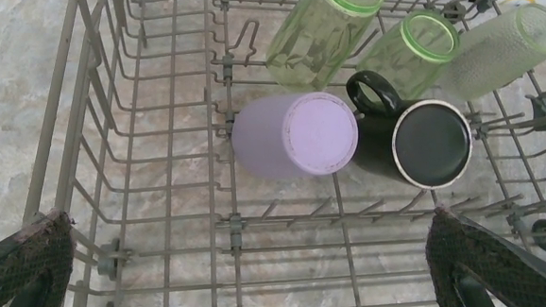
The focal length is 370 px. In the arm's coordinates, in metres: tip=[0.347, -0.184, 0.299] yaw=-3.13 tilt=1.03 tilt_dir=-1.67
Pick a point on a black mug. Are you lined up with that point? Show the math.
Black mug: at (416, 143)
Where the gripper would land, going straight down: (195, 298)
Error right in the picture ≈ 0.178 m
Error up in the picture ≈ 0.115 m
Picture right, in the arm's axes = (cos(yaw), sin(yaw)) = (cos(-3.13), sin(-3.13)) = (-1.000, -0.012)
Picture up, in the arm's axes = (-sin(yaw), cos(yaw)) = (0.012, -1.000)
Move = error right · picture right + error up · picture up = 0.178 · (-1.000, -0.012) + 0.115 · (0.012, -1.000) = (-0.177, -0.117) m
New position = tip + move = (0.347, -0.184) + (-0.177, -0.117) = (0.170, -0.301) m
Distance to move = √((-0.177)² + (-0.117)²) = 0.212 m
Lined up (within 0.02 m)? 0.212 ≥ 0.02, so no
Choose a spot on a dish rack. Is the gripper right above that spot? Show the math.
Dish rack: at (189, 242)
Where the gripper would land, going straight down: (195, 298)
Error right in the picture ≈ -0.009 m
Error up in the picture ≈ 0.050 m
Picture right, in the arm's axes = (cos(yaw), sin(yaw)) = (cos(-3.13), sin(-3.13)) = (-1.000, -0.012)
Picture up, in the arm's axes = (-sin(yaw), cos(yaw)) = (0.012, -1.000)
Move = error right · picture right + error up · picture up = -0.009 · (-1.000, -0.012) + 0.050 · (0.012, -1.000) = (0.010, -0.050) m
New position = tip + move = (0.347, -0.184) + (0.010, -0.050) = (0.357, -0.234) m
Distance to move = √(0.010² + (-0.050)²) = 0.051 m
Lined up (within 0.02 m)? 0.051 ≥ 0.02, so no
